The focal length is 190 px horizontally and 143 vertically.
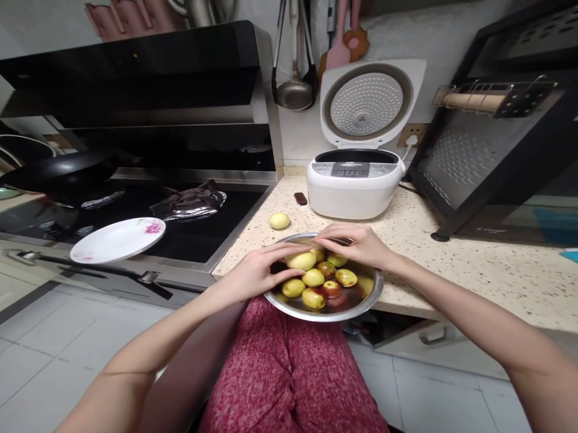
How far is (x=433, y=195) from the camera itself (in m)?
0.504

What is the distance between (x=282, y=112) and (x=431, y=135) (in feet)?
1.523

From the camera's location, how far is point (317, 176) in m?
0.421

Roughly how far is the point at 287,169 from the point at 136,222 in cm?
56.7

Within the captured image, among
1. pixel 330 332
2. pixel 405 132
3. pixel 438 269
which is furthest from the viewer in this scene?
pixel 405 132

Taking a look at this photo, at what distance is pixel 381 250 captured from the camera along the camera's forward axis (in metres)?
0.287

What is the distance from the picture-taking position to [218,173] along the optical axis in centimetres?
92.5

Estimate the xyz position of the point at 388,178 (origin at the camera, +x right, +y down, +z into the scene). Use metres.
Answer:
(0.201, -0.103, 0.382)

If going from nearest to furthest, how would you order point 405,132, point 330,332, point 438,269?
point 438,269 → point 330,332 → point 405,132

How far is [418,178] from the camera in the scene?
619 mm

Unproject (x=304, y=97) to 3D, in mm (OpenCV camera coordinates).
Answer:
(43, -450, 534)

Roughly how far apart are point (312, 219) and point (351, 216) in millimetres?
104

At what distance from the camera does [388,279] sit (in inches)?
13.71

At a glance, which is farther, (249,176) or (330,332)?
(249,176)

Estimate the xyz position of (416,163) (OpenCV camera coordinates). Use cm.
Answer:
(42.8, -23.5, 63.5)

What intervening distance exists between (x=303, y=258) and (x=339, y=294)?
10.1cm

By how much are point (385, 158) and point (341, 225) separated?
1.129ft

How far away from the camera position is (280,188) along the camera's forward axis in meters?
0.698

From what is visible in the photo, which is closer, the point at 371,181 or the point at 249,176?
the point at 371,181

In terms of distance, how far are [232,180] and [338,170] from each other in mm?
645

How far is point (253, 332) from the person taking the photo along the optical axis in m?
0.444

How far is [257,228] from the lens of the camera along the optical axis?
49.7 cm

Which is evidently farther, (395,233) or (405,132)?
(405,132)
